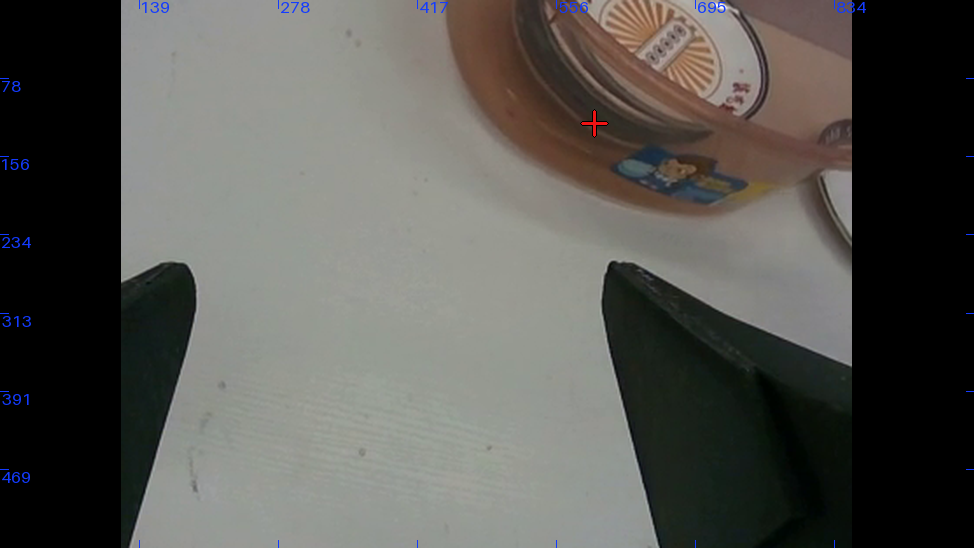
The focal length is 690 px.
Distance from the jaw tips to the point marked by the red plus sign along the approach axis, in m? ~0.263 metres.
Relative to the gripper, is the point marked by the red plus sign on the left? No.
